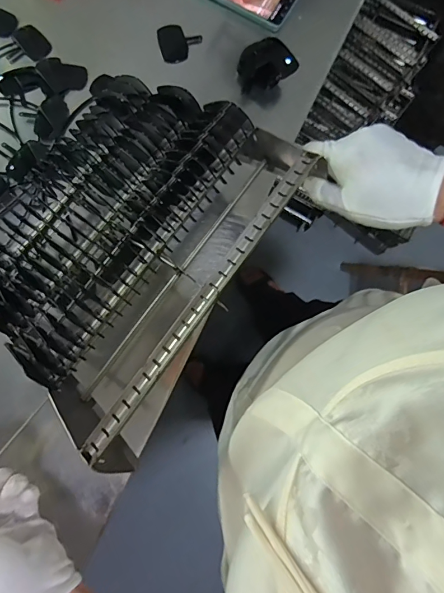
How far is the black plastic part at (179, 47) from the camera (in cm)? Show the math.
Edges: (157, 41), (202, 41)
True size ~ 6.4 cm
Size in the image = 202 - 157 = 45 px
Focal length ~ 400 px
Depth = focal length * true size / size in the image = 400 * 6.4 / 45 = 56.9 cm
